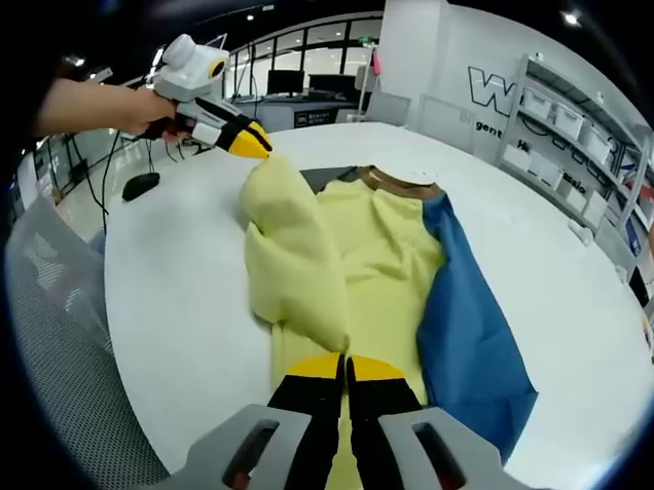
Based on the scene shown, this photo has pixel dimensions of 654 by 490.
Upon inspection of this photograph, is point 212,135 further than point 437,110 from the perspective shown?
No

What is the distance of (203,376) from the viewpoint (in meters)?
0.113

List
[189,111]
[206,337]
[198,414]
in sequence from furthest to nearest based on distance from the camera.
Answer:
1. [189,111]
2. [206,337]
3. [198,414]

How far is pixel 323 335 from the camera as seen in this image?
133mm

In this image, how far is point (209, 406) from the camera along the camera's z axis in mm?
98

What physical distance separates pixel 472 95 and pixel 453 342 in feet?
8.987

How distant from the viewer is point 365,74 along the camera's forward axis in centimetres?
194.0

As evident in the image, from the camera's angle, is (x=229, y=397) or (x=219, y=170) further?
(x=219, y=170)

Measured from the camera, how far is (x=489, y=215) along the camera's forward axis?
1.078 ft

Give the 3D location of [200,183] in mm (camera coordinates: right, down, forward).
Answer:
(-233, -114, 339)

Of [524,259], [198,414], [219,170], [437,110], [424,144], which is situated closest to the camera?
[198,414]

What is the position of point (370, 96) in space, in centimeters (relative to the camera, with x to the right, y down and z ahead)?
(49.1, -179.2, 212.0)

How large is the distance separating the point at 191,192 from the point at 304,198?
0.246m

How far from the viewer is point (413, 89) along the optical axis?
183.2cm

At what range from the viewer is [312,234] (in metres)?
0.172

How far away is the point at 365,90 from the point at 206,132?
8.600 feet

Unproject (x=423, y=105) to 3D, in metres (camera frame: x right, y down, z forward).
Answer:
(0.627, -0.954, 1.139)

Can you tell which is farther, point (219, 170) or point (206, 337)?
point (219, 170)

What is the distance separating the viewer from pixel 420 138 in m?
0.801

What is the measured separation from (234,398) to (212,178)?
1.201ft

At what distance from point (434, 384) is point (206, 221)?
29.2cm

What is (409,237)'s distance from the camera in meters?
0.233

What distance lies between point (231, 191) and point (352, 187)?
0.186 metres
